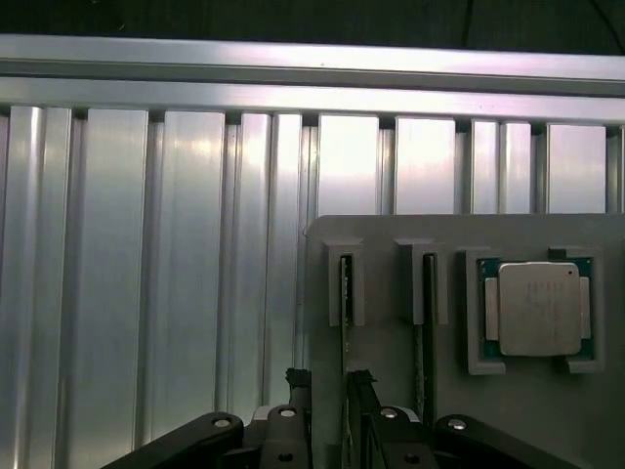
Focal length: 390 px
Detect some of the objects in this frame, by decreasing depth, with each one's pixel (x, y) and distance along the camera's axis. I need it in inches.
gray plastic holder: [396, 298], 7.4 in
silver computer processor: [539, 302], 6.9 in

